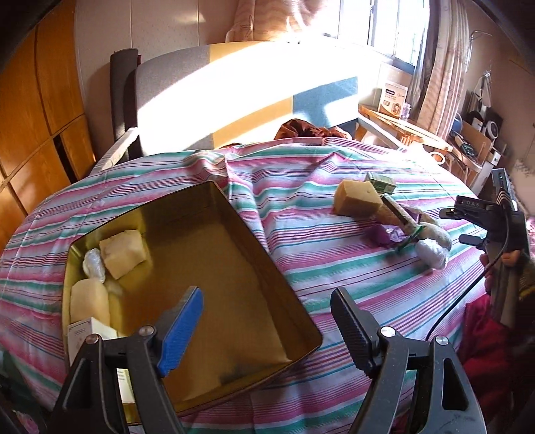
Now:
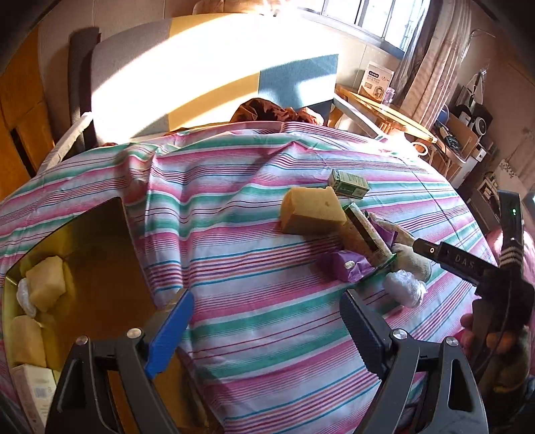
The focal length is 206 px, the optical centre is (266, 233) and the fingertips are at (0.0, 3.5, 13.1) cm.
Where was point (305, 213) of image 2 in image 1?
[354, 196]
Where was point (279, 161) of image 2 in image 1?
[326, 166]
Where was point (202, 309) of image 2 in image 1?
[287, 262]
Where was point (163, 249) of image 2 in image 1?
[249, 222]
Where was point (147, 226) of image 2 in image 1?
[232, 207]
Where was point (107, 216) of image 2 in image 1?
[191, 199]
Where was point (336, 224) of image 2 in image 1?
[375, 206]
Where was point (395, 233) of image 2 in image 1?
[420, 215]
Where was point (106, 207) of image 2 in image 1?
[195, 189]
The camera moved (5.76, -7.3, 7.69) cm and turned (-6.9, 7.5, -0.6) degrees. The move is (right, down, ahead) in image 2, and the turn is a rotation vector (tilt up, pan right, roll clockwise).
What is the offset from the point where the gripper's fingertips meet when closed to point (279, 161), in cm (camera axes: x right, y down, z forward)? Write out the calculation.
Same point in image 1: (326, 166)
Lens distortion: too large to triangulate
Estimated depth ≈ 34.5 cm
Right of the camera ≈ 2.3 cm
Down from the camera ≈ -12.7 cm
From the fingertips = (right, down, depth) - fingertips = (2.3, -12.7, 34.5) - (0.0, 3.5, 13.1) = (2.3, -16.2, 21.4) cm
Between the fingers? no
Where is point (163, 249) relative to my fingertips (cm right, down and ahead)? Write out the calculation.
Same point in image 1: (249, 222)
Lens distortion: too large to triangulate
Estimated depth ≈ 22.2 cm
Right of the camera ≈ -12.2 cm
Down from the camera ≈ 1.8 cm
From the fingertips = (right, down, depth) - fingertips = (-12.2, 1.8, 22.2) - (0.0, 3.5, 13.1) = (-12.2, -1.7, 9.1) cm
Between the fingers? no
